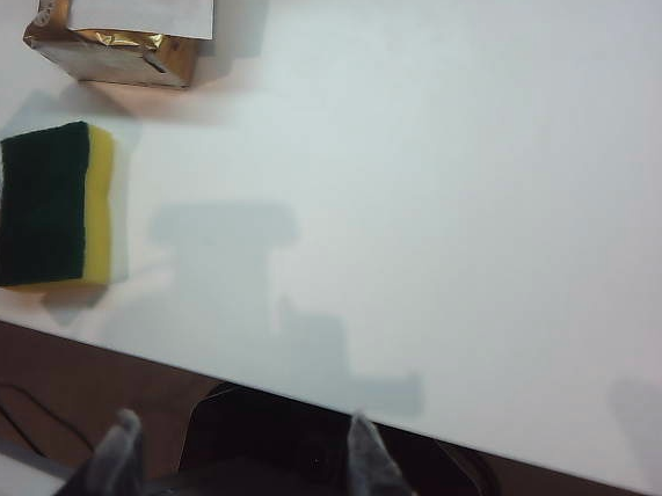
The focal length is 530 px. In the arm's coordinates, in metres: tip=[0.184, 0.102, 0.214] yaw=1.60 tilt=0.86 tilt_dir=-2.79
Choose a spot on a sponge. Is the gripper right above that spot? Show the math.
Sponge: pixel (55, 220)
Where the gripper would land: (413, 378)
Offset right in the image: about -0.216 m
Offset up in the image: about 0.089 m
Image right, in the arm's axes = (cos(yaw), sin(yaw)) = (cos(1.60), sin(1.60)) = (-0.029, 1.000)
Image up, in the arm's axes = (-sin(yaw), cos(yaw)) = (-1.000, -0.029)
Move = offset right * image right + offset up * image up = -0.216 * (-0.029, 1.000) + 0.089 * (-1.000, -0.029) = (-0.083, -0.219) m
Goal = tip + move = (0.184, 0.102) + (-0.083, -0.219) = (0.101, -0.117) m
Length of the move = sqrt((-0.083)^2 + (-0.219)^2) = 0.234 m
Lined up (within 0.02 m)? 0.234 >= 0.02, so no
